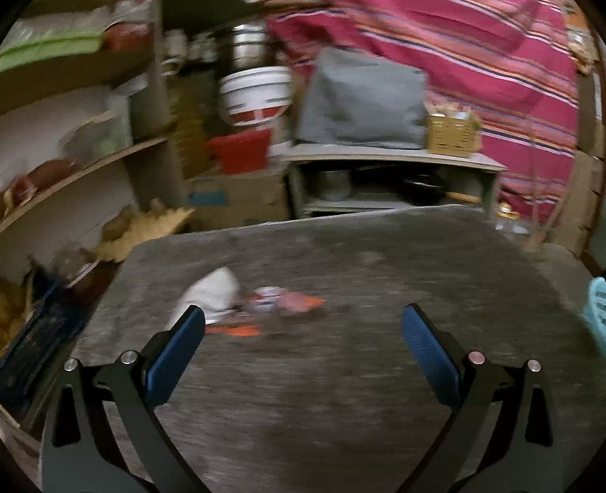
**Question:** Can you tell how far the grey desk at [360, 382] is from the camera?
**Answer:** It's roughly 0.186 meters from the lens.

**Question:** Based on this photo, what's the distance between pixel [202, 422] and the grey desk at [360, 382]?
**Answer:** That's roughly 0.148 meters.

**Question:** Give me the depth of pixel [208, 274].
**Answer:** That's 0.332 meters.

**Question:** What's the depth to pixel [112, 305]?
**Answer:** 0.284 meters.

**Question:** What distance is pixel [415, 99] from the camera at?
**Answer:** 0.615 meters.

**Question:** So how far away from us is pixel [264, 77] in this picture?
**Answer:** It's roughly 0.729 meters from the lens.

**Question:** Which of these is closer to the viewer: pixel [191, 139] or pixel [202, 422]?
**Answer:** Pixel [202, 422] is closest.

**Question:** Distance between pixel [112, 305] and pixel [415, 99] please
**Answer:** Around 0.941 meters.

